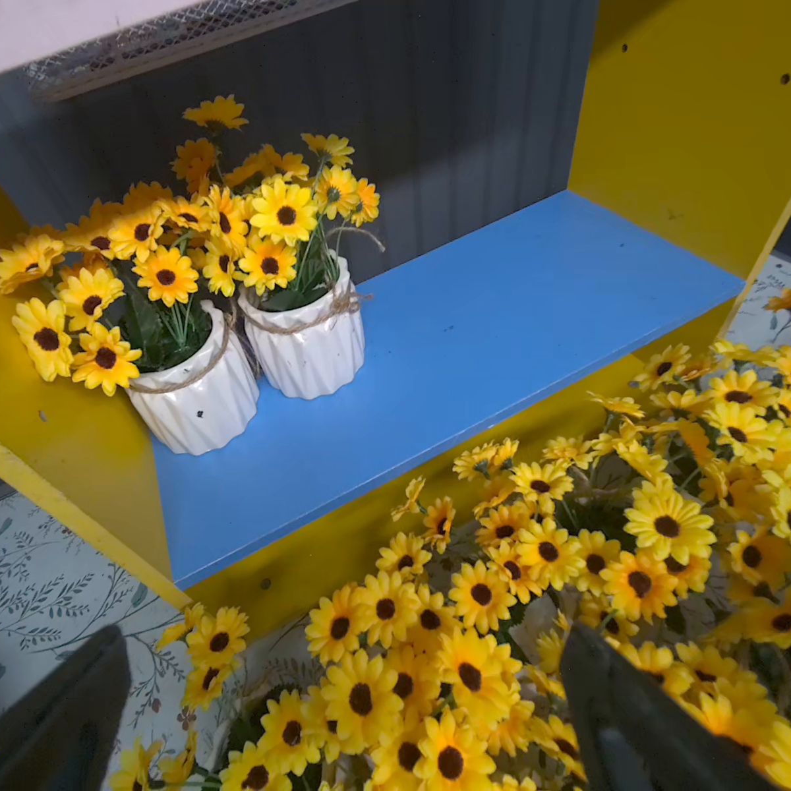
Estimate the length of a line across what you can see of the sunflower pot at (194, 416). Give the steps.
True span: about 9.0 cm
Edge pixels: (159, 439), (241, 346)
Span in the image = sqrt((241 - 159)^2 + (439 - 346)^2) = 124 px
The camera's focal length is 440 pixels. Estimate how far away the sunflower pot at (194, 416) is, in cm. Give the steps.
Distance from the camera = focal length * true span / span in the image = 440 * 9.0 / 124 = 31.9 cm
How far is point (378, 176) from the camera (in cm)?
55.1
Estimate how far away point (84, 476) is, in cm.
23.6
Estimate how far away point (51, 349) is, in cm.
22.9
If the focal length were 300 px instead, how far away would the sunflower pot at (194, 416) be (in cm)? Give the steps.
Distance from the camera = focal length * true span / span in the image = 300 * 9.0 / 124 = 21.8 cm
